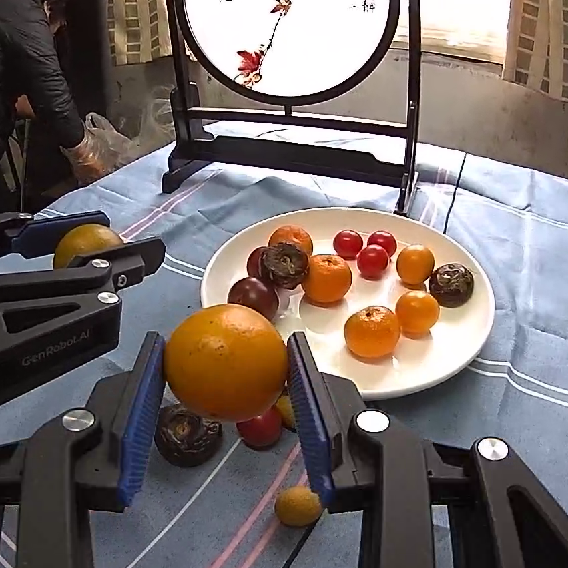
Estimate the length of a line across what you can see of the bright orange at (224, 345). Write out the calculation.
Physical size ≈ 3.4 cm
Edge pixels: (221, 304), (231, 422)
Size in the image = √((231 - 221)² + (422 - 304)²) = 118 px
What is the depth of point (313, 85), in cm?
50.2
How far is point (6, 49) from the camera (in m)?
0.853
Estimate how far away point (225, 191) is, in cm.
58.0
